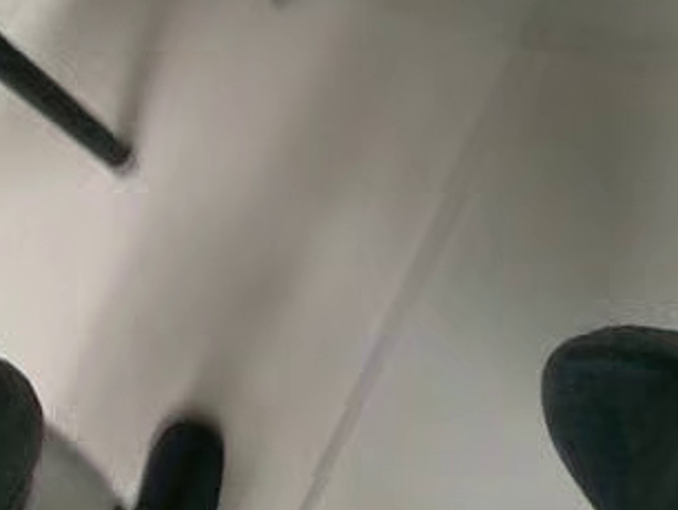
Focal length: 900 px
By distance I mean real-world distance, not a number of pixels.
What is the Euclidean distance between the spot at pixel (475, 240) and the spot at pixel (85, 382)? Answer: 33.6 cm
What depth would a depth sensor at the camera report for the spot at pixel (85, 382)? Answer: 72.9 cm
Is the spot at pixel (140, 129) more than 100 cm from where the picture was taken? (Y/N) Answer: N
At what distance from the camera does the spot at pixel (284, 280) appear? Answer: 71.8 cm
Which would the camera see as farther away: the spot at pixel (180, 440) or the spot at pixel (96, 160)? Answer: the spot at pixel (96, 160)
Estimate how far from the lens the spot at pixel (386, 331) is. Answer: 67.8 cm
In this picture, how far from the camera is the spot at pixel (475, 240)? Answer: 69.0 cm
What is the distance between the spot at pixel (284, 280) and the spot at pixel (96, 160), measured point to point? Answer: 22.3 cm
